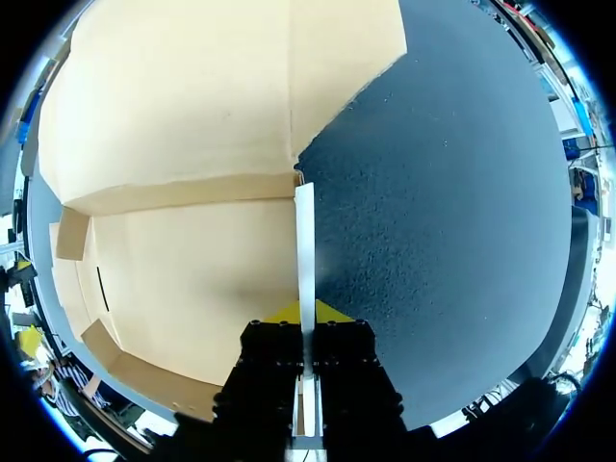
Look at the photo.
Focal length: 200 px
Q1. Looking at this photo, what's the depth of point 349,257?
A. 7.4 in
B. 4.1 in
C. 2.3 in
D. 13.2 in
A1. B.

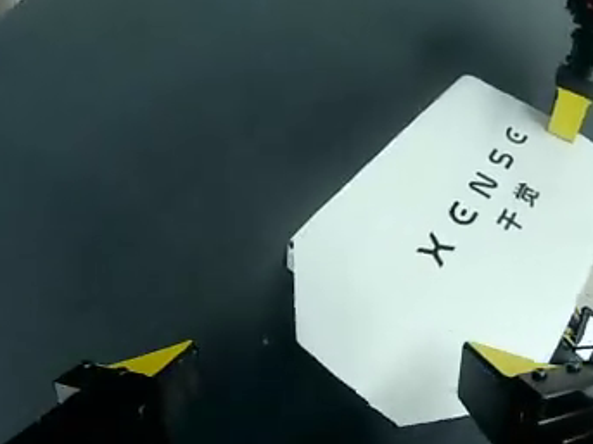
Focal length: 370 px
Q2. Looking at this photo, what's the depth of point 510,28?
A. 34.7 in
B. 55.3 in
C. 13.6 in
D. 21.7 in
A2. C.

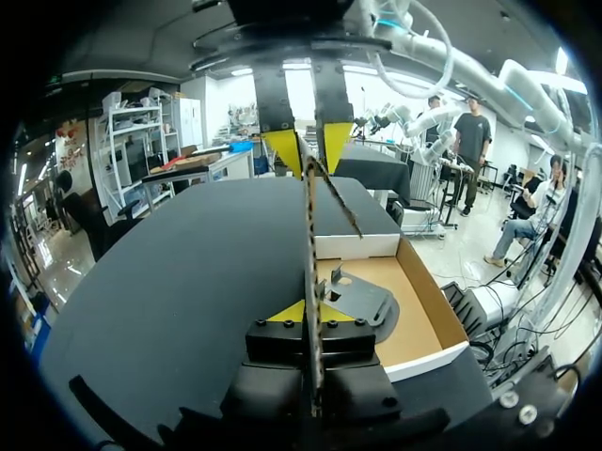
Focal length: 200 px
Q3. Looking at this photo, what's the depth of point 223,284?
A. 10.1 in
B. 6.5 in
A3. A.

